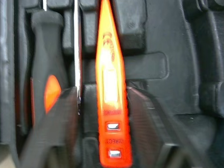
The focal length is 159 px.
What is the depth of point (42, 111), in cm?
10.4
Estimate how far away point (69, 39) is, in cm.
11.1
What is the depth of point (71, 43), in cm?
11.1
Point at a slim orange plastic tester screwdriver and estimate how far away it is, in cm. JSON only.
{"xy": [111, 88], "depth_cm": 9.7}
